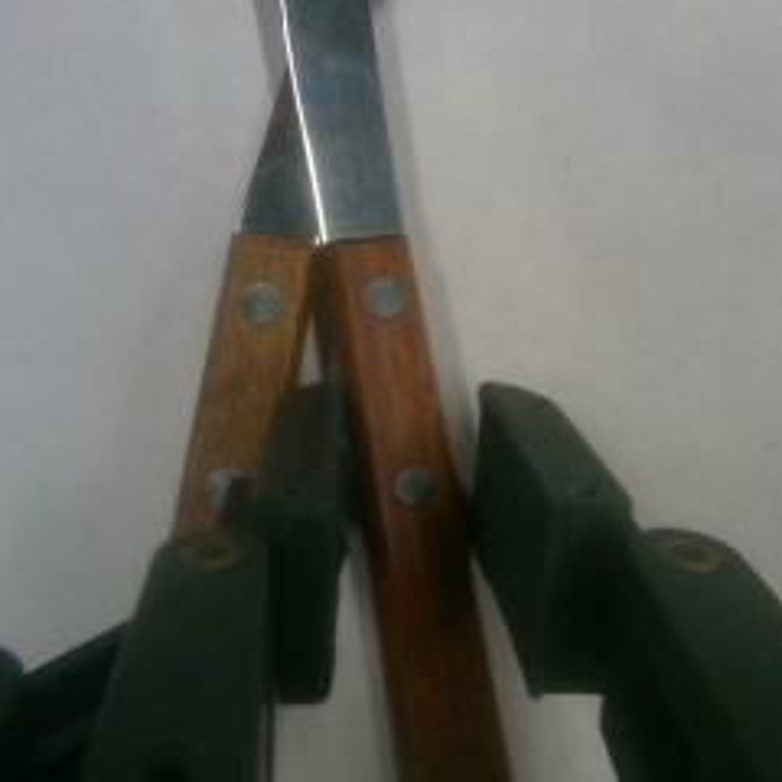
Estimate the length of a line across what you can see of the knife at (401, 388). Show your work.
Actual span: about 1.1 cm
Edge pixels: (348, 398), (435, 383)
Apparent span = sqrt((435 - 348)^2 + (398 - 383)^2) = 88 px
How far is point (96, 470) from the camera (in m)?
0.111
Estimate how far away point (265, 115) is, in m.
0.118
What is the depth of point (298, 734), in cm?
10.6
